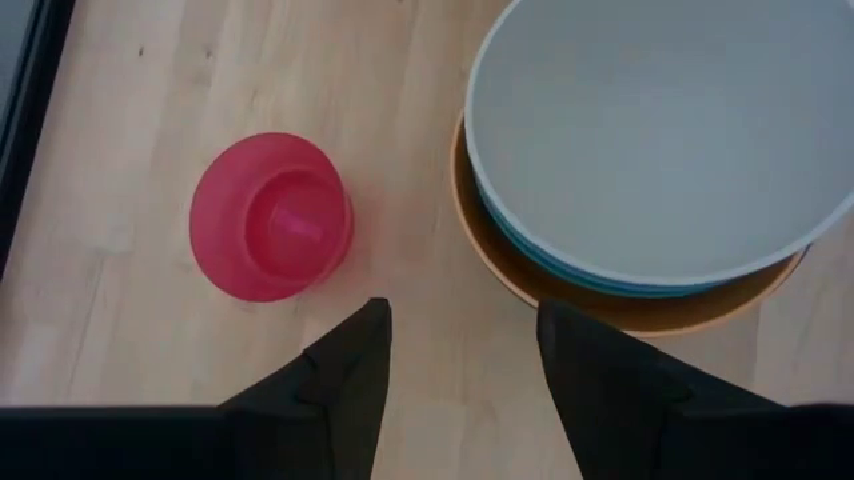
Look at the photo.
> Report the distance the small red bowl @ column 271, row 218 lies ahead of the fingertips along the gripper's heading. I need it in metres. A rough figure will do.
0.23
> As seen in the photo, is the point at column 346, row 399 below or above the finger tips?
below
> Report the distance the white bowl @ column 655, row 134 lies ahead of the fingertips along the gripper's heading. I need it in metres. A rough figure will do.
0.10
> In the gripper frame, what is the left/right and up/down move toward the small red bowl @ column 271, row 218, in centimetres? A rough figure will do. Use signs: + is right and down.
[-14, 4]
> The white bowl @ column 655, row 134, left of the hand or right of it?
right
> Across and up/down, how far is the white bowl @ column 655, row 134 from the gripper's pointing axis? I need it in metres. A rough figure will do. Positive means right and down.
[0.09, -0.04]
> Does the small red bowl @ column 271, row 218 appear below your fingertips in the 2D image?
no
